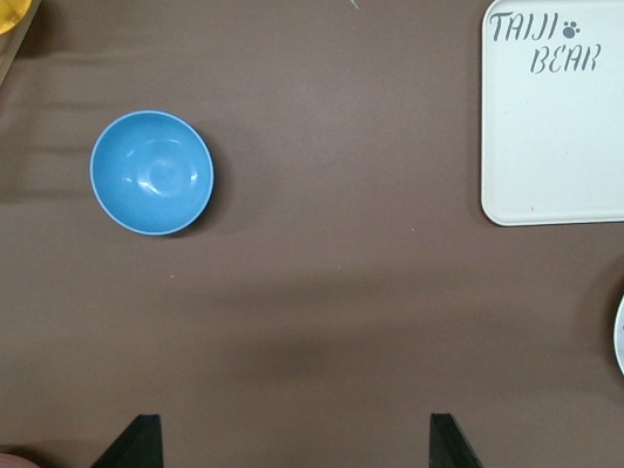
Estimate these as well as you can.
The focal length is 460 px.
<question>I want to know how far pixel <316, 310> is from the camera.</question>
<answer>56.4 centimetres</answer>
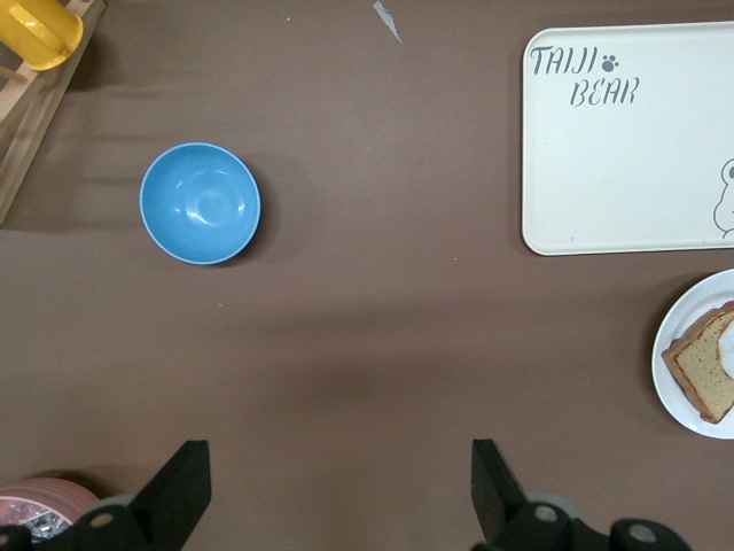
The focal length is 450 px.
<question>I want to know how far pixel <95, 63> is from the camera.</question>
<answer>51.9 centimetres</answer>
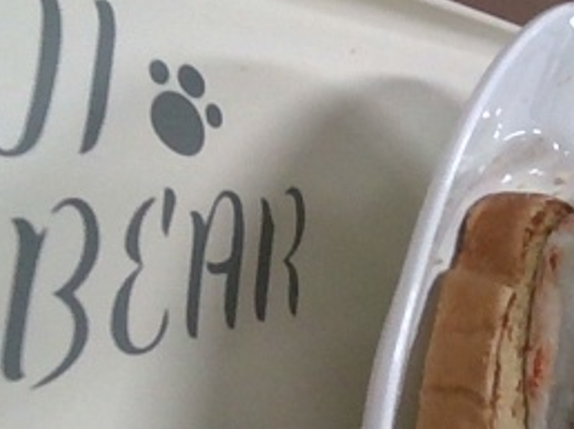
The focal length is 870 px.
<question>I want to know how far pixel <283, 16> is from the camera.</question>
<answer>21.6 centimetres</answer>
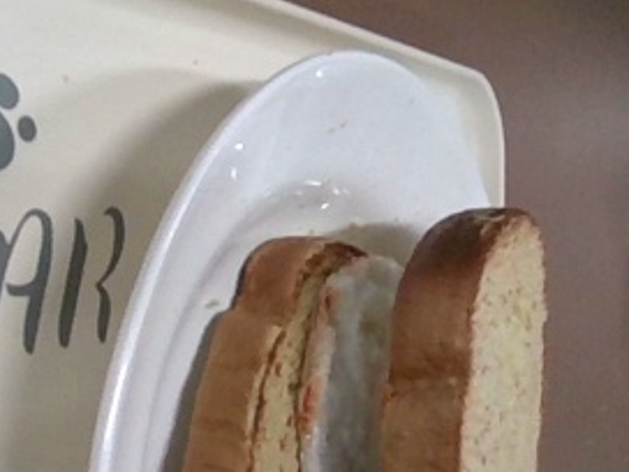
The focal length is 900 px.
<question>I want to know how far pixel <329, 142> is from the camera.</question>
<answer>24.5 centimetres</answer>
